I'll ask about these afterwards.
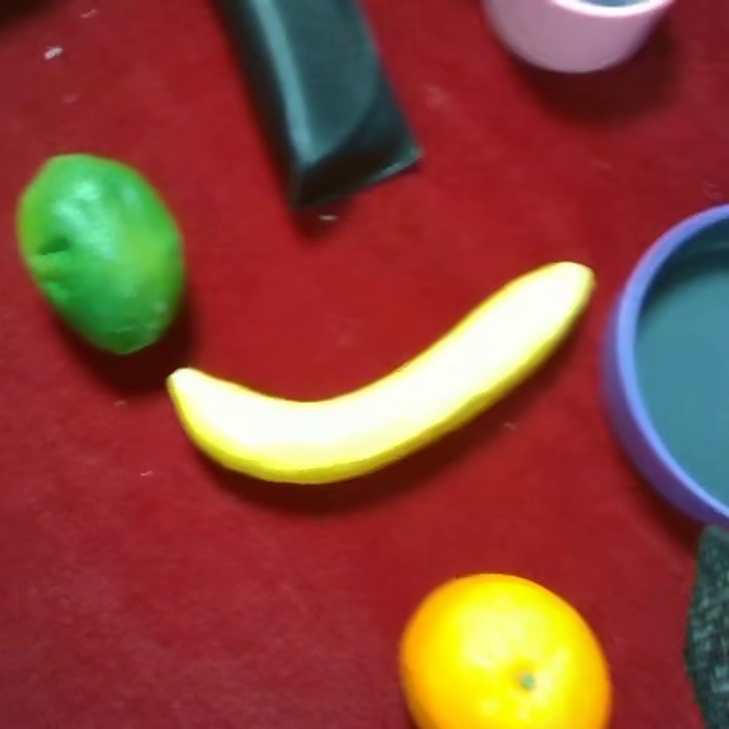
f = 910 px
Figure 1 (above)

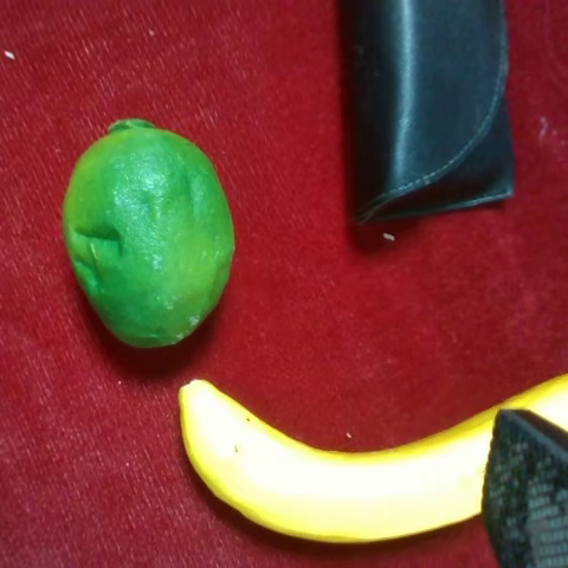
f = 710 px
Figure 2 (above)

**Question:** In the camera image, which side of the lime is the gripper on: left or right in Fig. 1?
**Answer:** right

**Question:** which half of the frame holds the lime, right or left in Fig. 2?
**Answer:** left

